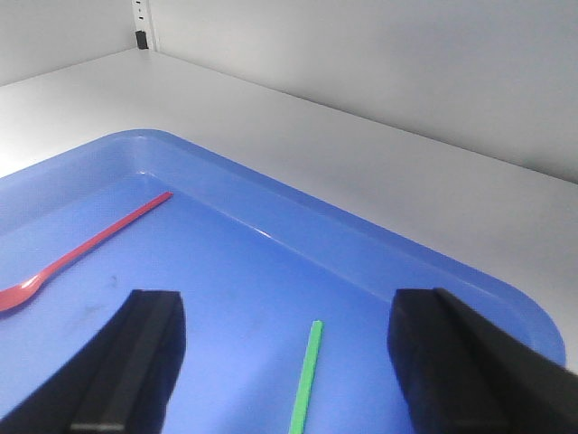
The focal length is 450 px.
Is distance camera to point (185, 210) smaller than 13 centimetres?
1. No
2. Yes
1
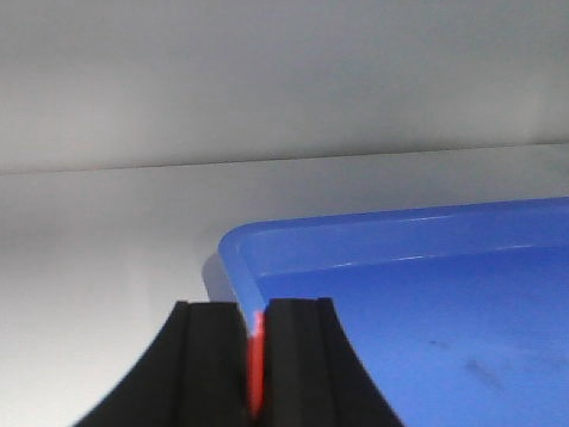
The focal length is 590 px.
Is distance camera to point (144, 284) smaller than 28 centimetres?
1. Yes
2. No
2
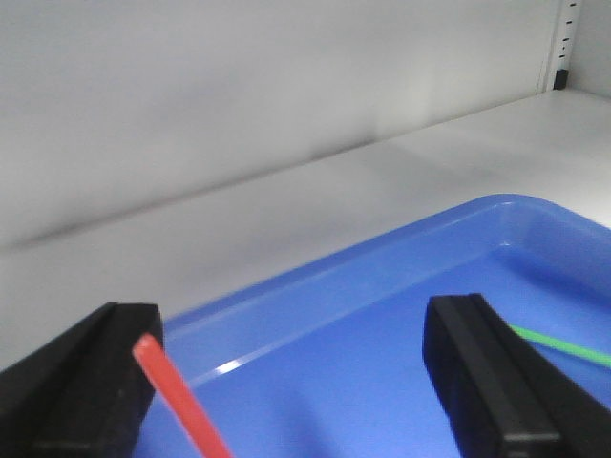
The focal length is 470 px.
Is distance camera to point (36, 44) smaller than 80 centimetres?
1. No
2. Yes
2
